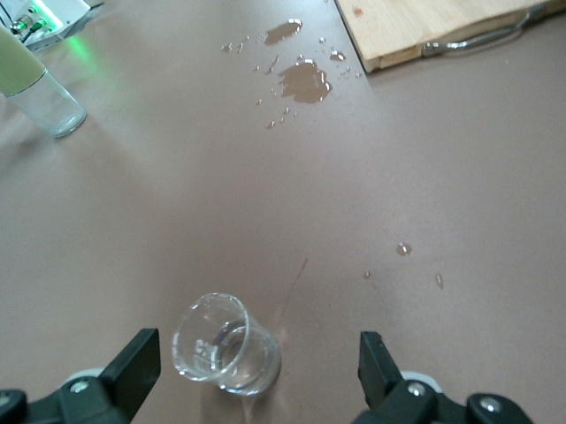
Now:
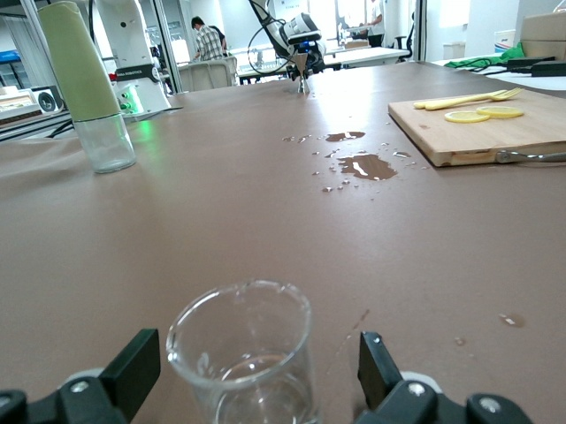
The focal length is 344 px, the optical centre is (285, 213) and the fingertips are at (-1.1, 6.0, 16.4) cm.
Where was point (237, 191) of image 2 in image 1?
[192, 141]
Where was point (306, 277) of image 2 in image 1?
[259, 235]
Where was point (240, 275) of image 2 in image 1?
[208, 243]
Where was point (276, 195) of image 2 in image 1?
[227, 141]
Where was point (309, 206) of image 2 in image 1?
[256, 151]
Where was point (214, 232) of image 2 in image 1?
[182, 198]
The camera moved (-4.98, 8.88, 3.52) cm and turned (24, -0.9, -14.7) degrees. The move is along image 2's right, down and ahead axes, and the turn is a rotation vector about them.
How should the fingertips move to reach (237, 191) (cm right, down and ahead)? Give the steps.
Match in image 1: (192, 141)
Lens distortion: small
Without the rotation = (192, 141) rotated by (-24, 0.9, 14.7) degrees = (201, 265)
Parallax in y = 265 - 191 = 74 px
Pixels from centre = 265 - 213 = 52 px
Depth = (focal length * move down - pixels from centre * move ahead) / parallax = (344 * 8.88 - 52 * 3.52) / 74 = (3054.72 - 183.04) / 74 = 2871.68 / 74 = 38.8 cm
Right of the camera = (x - centre x) * depth / focal length = (237 - 285) * 38.8 / 344 = -5.4 cm
Down from the camera = (y - centre y) * depth / focal length = (191 - 213) * 38.8 / 344 = -2.5 cm
From the fingertips = (right, down, depth) - fingertips = (-5.4, -2.5, 38.8) - (-1.1, 6.0, 16.4) = (-4.3, -8.5, 22.4) cm
Would closing now pinch that exact spot? no
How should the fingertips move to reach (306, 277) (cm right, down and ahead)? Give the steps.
Match in image 1: (259, 235)
Lens distortion: small
Without the rotation = (259, 235) rotated by (-24, 0.9, 14.7) degrees = (236, 383)
Parallax in y = 383 - 277 = 106 px
Pixels from centre = 383 - 213 = 170 px
Depth = (focal length * move down - pixels from centre * move ahead) / parallax = (344 * 8.88 - 170 * 3.52) / 106 = (3054.72 - 598.4) / 106 = 2456.32 / 106 = 23.2 cm
Right of the camera = (x - centre x) * depth / focal length = (306 - 285) * 23.2 / 344 = 1.4 cm
Down from the camera = (y - centre y) * depth / focal length = (277 - 213) * 23.2 / 344 = 4.3 cm
From the fingertips = (right, down, depth) - fingertips = (1.4, 4.3, 23.2) - (-1.1, 6.0, 16.4) = (2.5, -1.7, 6.8) cm
Would closing now pinch that exact spot? no
